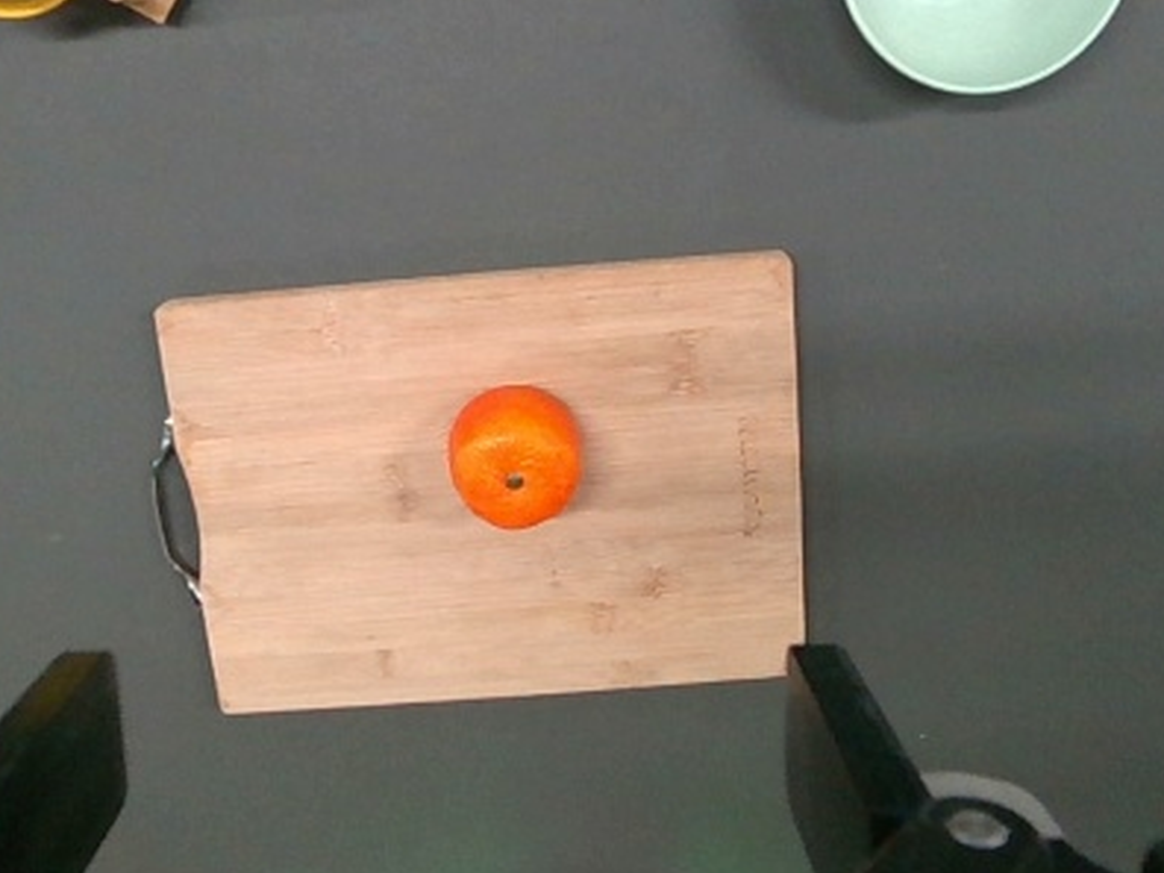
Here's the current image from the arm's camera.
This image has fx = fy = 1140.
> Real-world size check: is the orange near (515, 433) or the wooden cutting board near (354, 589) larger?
the wooden cutting board
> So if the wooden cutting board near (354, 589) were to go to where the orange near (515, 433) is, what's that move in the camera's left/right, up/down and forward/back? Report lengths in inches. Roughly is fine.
right by 4 inches, up by 4 inches and back by 3 inches
